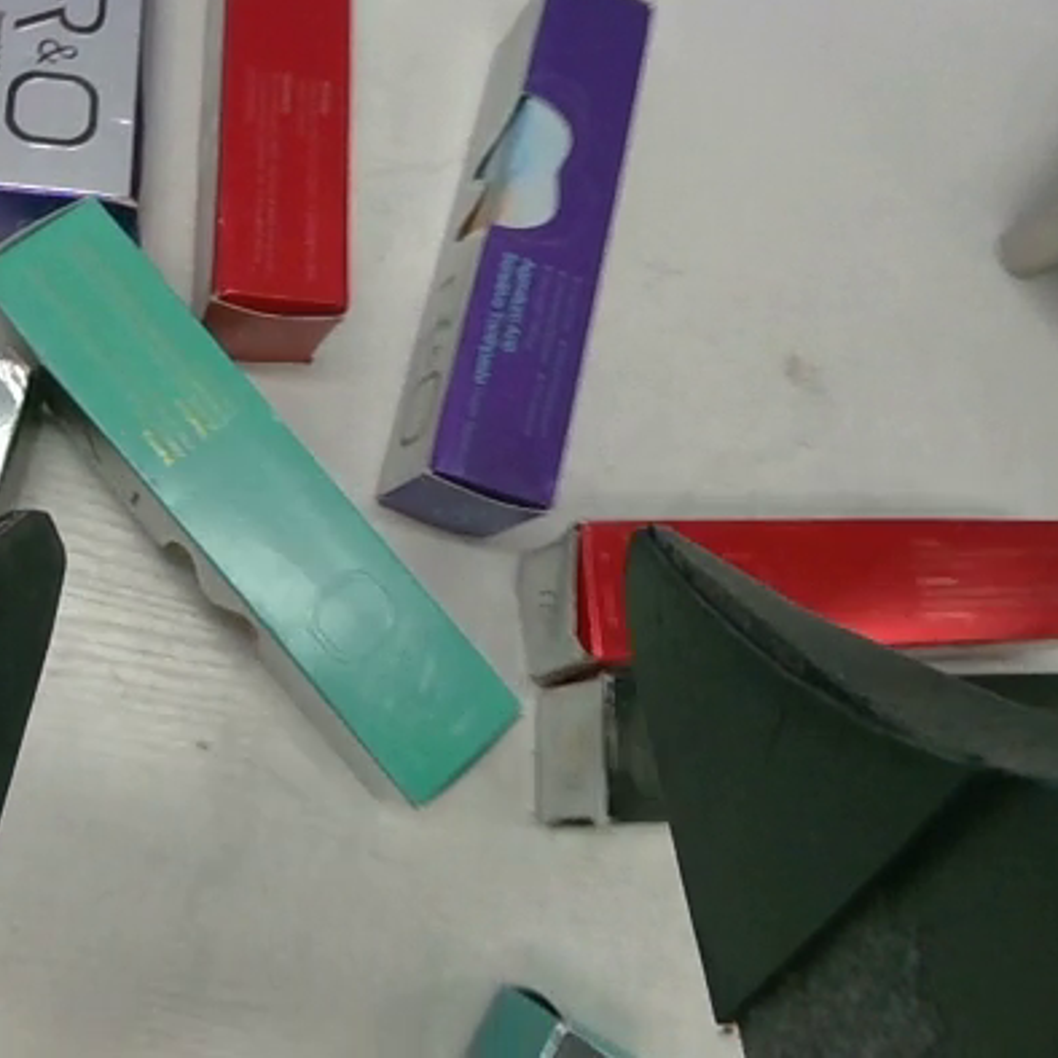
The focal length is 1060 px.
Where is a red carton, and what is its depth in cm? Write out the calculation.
Location: (275, 138)
Edge pixels: (207, 67), (350, 69)
Size in the image = sqrt((350 - 207)**2 + (69 - 67)**2) = 143 px
Actual size ~ 4.3 cm
Depth = focal length * actual size / size in the image = 1060 * 4.3 / 143 = 31.9 cm
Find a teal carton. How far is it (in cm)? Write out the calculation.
Location: (191, 447)
Edge pixels: (16, 240), (463, 770)
Size in the image = sqrt((463 - 16)**2 + (770 - 240)**2) = 693 px
Actual size ~ 18.3 cm
Depth = focal length * actual size / size in the image = 1060 * 18.3 / 693 = 28.0 cm
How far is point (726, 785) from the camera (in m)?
0.107
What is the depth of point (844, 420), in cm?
39.2
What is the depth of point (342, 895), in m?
0.304
